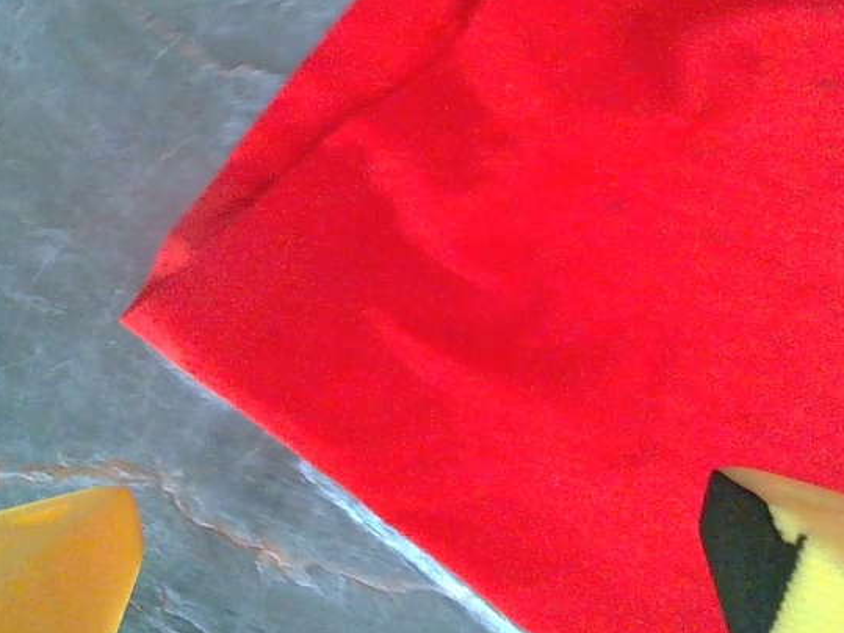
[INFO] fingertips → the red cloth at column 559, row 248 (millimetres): 87
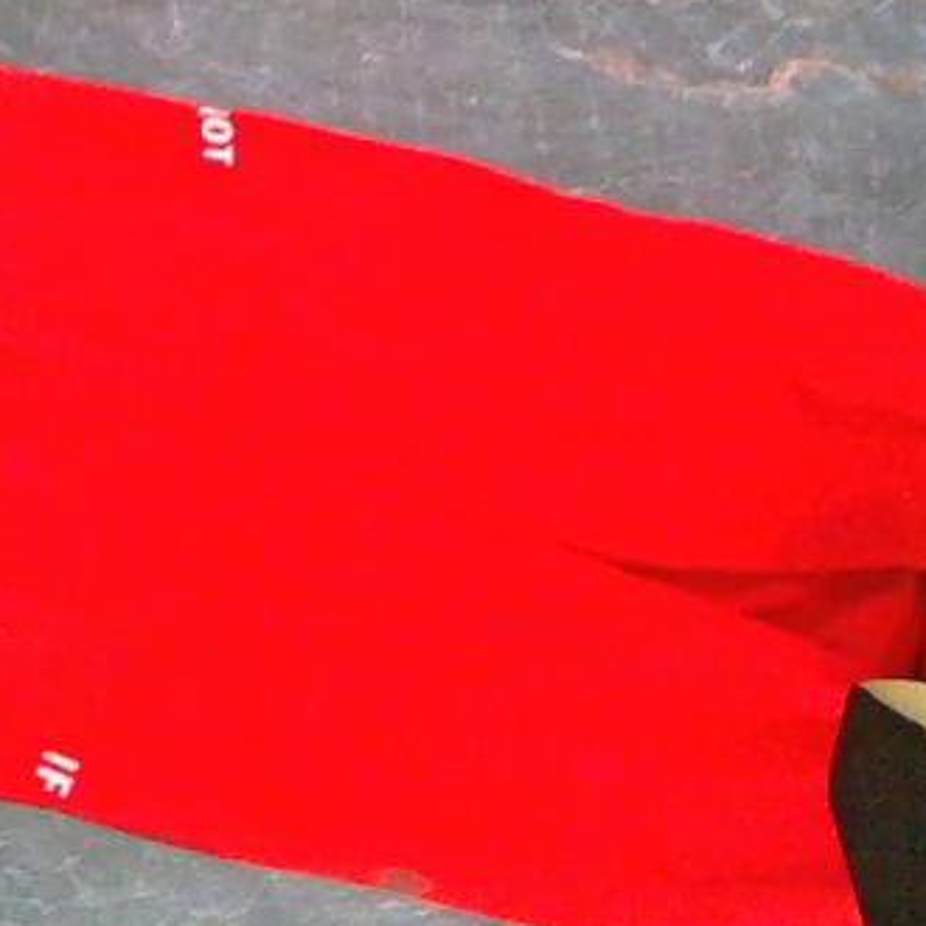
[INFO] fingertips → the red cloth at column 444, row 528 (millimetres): 216
